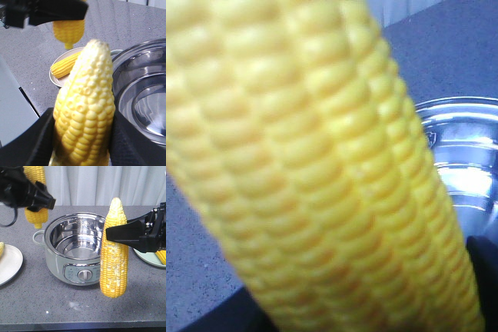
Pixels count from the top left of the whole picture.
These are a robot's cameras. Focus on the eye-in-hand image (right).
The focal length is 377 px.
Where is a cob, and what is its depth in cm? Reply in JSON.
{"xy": [324, 192], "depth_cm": 6.5}
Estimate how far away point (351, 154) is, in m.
0.066
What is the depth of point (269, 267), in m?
0.070
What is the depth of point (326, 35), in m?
0.060
